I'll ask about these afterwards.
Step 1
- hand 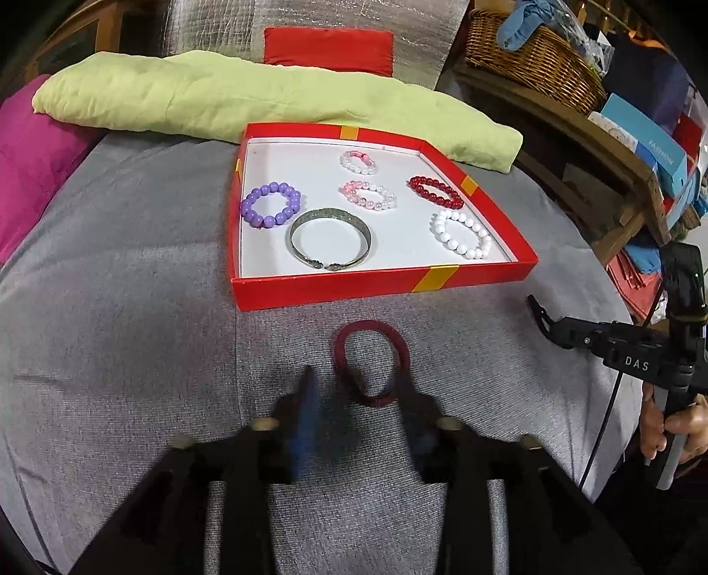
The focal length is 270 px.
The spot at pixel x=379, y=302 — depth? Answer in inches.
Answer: 7.2 in
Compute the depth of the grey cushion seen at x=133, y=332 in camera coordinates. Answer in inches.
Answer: 5.0 in
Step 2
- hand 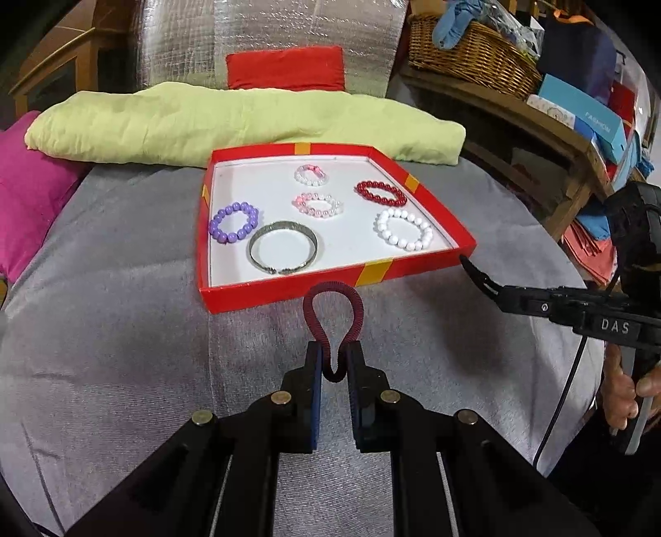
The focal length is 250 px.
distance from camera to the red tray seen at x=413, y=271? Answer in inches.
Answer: 8.9 in
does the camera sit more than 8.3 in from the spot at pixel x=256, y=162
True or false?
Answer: True
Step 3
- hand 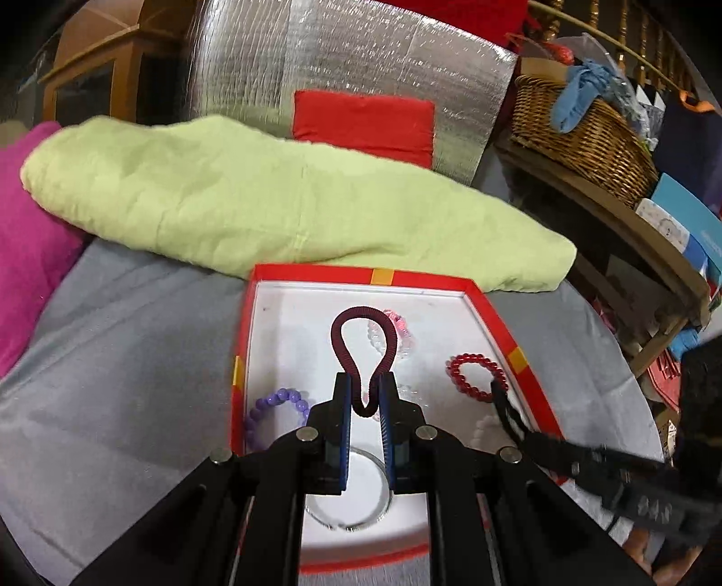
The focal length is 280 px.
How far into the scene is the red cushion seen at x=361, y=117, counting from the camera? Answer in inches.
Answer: 24.9 in
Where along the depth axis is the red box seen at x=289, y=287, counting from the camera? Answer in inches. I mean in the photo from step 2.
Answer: 7.3 in
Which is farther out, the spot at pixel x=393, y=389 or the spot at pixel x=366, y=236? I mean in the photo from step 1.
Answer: The spot at pixel x=366, y=236
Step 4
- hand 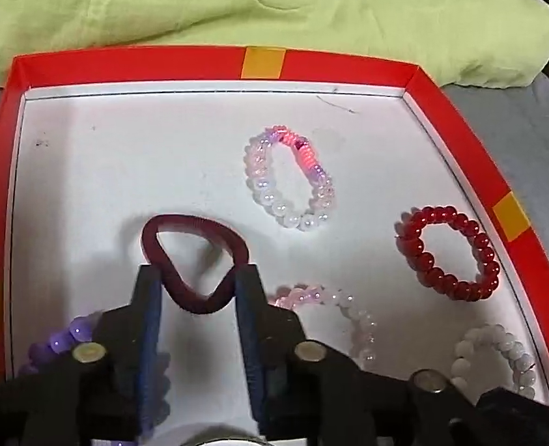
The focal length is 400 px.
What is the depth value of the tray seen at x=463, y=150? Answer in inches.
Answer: 9.5 in
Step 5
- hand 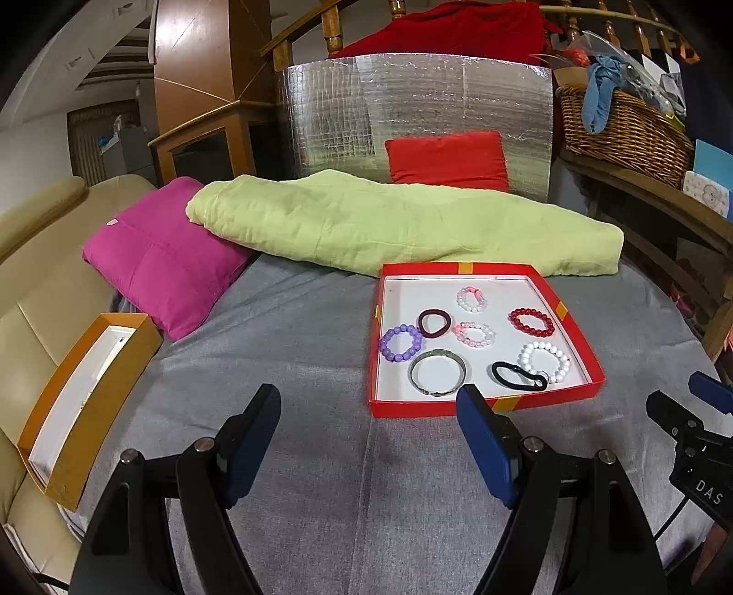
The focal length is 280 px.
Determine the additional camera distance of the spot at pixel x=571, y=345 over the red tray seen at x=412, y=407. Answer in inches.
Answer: 1.6 in
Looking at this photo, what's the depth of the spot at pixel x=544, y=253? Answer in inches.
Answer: 17.1 in
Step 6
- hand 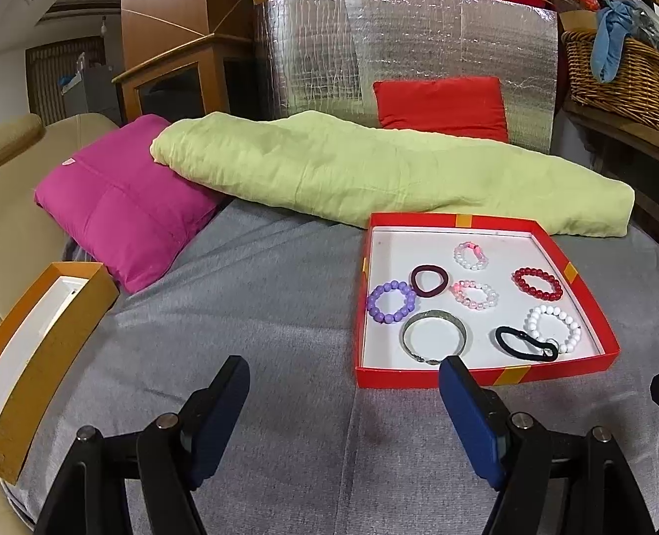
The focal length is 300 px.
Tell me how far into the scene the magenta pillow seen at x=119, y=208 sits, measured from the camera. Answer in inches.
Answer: 16.1 in
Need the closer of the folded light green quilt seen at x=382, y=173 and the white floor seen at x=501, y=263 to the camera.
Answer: The white floor
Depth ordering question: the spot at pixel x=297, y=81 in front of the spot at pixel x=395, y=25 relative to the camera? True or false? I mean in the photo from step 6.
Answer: False
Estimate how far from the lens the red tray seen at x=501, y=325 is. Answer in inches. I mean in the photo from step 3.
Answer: 11.2 in
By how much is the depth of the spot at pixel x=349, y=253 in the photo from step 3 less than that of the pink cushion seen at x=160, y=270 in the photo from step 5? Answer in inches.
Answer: 3.9 in
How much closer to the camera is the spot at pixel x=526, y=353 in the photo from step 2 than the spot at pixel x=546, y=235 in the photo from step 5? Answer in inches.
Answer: 10.1 in
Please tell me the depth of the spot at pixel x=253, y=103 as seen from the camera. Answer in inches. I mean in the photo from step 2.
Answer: 12.9 in
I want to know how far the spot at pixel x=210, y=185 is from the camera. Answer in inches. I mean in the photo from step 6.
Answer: 18.3 in
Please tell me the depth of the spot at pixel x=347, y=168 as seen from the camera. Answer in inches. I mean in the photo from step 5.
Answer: 37.7 in
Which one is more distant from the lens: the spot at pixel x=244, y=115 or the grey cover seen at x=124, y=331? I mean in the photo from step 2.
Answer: The spot at pixel x=244, y=115
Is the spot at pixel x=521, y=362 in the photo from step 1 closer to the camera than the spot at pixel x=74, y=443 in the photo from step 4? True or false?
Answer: False
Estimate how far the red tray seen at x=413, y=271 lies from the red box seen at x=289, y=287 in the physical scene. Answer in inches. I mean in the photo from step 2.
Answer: 4.6 in
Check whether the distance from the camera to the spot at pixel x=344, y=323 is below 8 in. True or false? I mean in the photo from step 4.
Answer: True
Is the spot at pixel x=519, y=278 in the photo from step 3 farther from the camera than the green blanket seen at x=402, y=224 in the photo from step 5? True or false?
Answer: False
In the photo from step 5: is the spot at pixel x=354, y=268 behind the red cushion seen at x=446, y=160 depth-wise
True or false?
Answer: False
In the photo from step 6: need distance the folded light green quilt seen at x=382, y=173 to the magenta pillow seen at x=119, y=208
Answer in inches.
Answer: 16.9 in
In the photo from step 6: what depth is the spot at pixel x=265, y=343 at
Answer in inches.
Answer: 11.6 in
